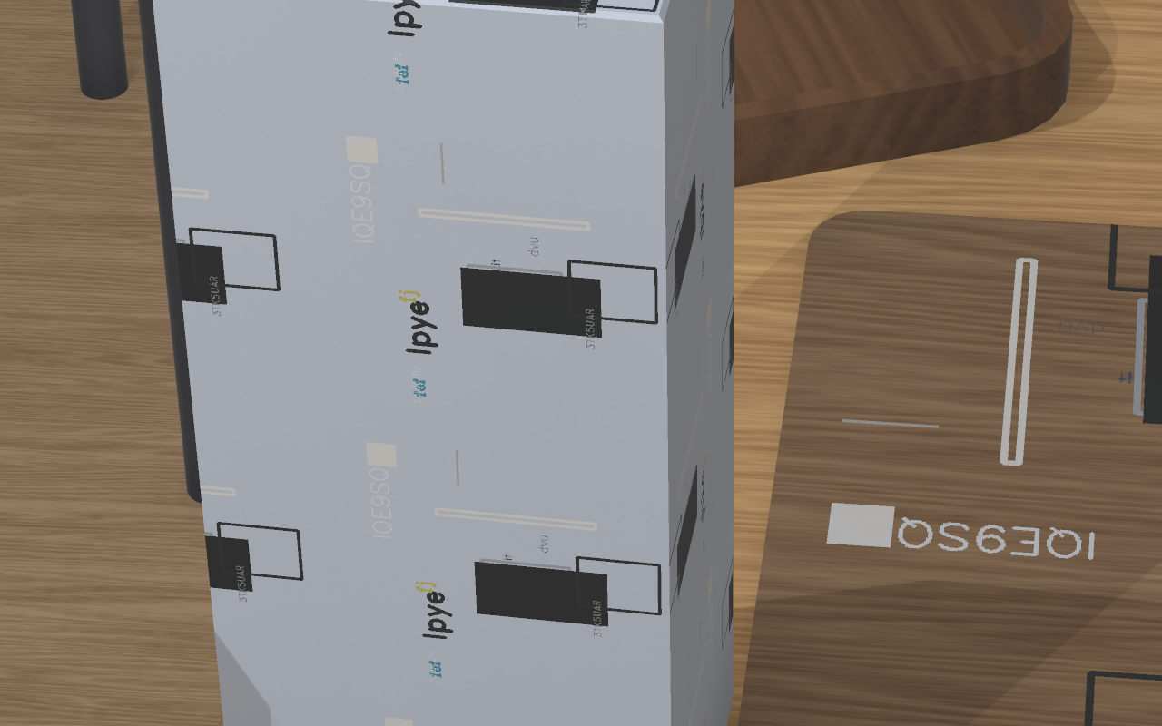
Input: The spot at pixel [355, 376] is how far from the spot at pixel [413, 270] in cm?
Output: 2.4 cm
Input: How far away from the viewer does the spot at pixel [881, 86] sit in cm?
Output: 91.9 cm
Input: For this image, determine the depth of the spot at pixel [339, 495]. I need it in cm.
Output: 68.2 cm
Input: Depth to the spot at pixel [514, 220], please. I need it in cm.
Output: 64.3 cm
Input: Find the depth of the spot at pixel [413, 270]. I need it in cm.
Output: 65.2 cm
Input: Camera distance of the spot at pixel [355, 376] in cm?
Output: 66.7 cm
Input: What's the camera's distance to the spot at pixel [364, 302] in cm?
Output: 65.8 cm
